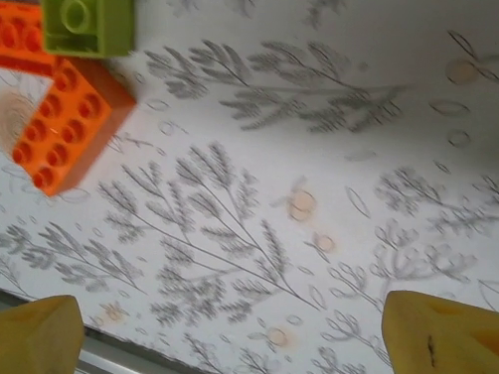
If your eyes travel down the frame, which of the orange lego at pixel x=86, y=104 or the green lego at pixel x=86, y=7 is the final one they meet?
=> the orange lego
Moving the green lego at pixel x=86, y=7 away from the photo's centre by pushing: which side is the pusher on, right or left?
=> right
